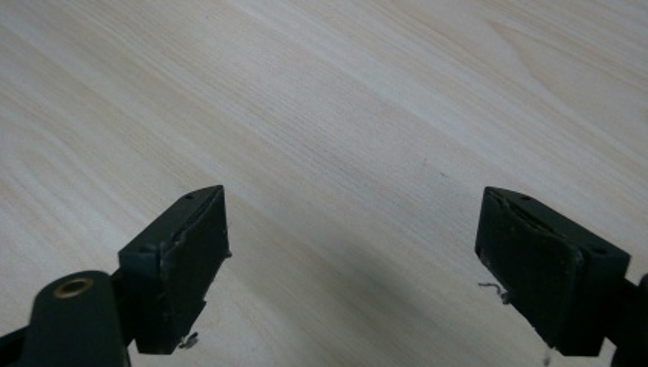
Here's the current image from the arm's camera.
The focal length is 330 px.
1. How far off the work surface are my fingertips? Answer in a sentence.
To bring its tips level with the work surface, the hand must descend 38 mm.
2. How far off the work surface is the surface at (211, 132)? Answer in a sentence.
Measured up from the work surface, the surface at (211, 132) is at 0 mm.
